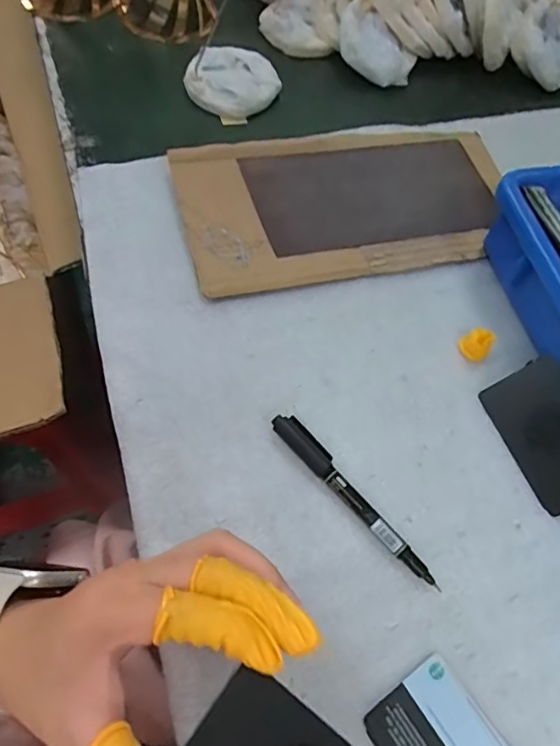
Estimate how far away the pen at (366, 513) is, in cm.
31.8
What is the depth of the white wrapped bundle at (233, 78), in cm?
48.1
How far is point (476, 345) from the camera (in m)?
0.376
